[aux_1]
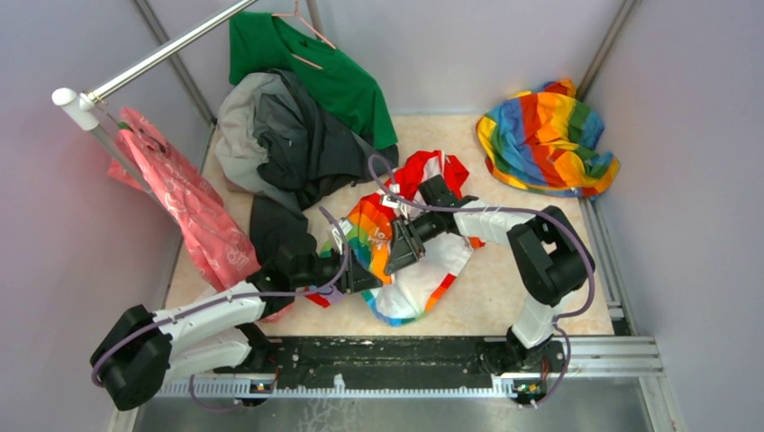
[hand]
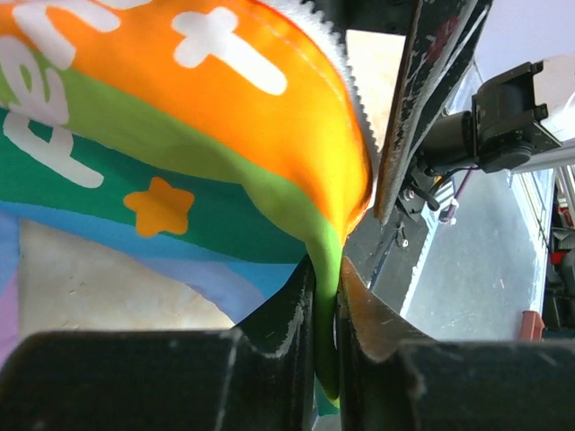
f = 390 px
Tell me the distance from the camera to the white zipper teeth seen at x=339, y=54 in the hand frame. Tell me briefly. 10.7 centimeters, roughly.
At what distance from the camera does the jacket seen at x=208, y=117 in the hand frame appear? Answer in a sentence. It's 9.6 centimeters away.
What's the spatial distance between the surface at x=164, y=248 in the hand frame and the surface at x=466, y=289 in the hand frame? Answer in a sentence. My estimate is 44.8 centimeters.
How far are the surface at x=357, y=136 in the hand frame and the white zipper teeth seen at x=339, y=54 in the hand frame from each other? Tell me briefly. About 2.3 centimeters.
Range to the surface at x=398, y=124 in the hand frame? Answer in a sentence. It's 11.2 centimeters away.
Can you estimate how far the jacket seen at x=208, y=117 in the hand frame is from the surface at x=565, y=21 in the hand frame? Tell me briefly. About 69.4 centimeters.
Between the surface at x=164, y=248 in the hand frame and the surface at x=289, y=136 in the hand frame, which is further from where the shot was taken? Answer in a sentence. That would be the surface at x=164, y=248 in the hand frame.
